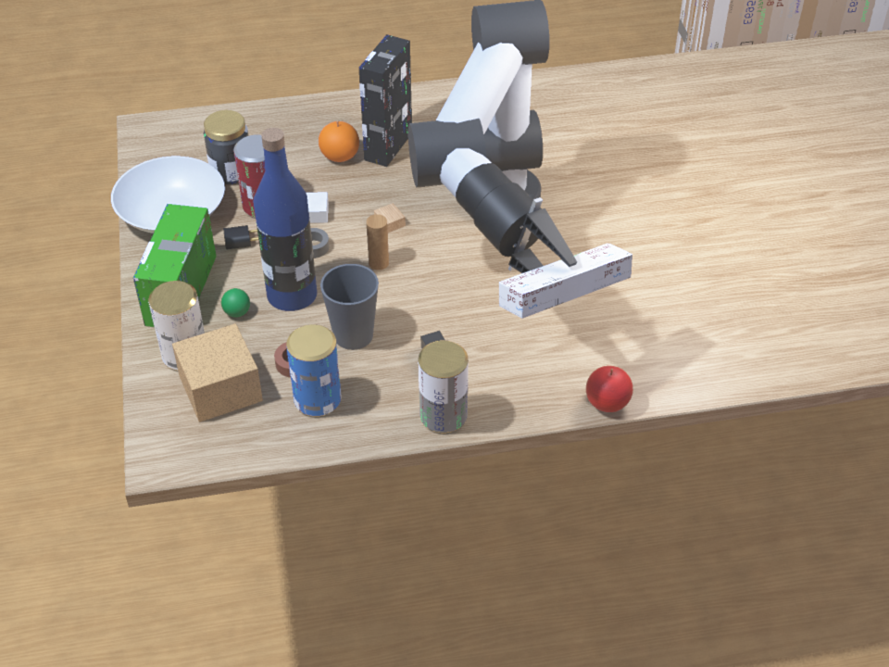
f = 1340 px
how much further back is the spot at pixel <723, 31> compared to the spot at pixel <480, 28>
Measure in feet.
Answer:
~2.6 ft
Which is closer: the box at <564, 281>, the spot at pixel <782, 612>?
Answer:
the box at <564, 281>
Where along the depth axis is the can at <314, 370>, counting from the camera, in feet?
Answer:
~5.8 ft
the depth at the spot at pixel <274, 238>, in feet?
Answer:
~6.2 ft
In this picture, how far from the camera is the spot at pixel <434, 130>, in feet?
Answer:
~6.0 ft
